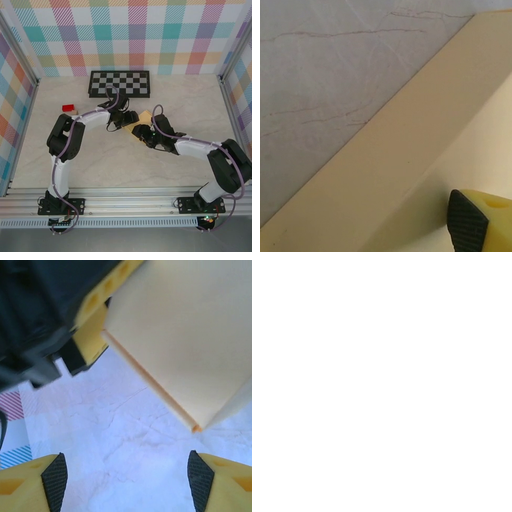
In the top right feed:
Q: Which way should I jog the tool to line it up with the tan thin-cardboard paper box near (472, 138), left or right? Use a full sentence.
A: Aligning the TCP with the tan thin-cardboard paper box near (472, 138) requires a shift to the right.
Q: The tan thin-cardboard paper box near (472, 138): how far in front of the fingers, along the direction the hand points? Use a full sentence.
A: The forward distance from the fingertips along the tool axis to the tan thin-cardboard paper box near (472, 138) is 1.2 cm.
